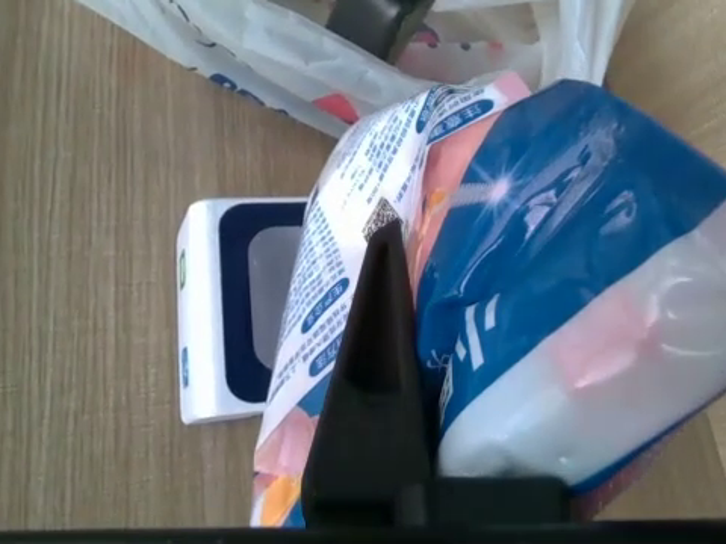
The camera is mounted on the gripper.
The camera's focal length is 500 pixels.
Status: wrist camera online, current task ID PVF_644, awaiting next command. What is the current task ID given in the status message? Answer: PVF_644
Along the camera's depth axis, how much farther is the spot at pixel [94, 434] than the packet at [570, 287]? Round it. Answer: 6 inches.
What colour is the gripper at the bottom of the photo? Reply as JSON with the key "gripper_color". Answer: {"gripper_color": "black"}
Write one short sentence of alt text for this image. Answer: A black gripper reaches over a shiny plastic packet on a wood-grain surface, with a white object and a plastic bag nearby.
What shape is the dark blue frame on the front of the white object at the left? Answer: Rectangle with rounded corners
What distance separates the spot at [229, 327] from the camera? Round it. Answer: 7 inches.
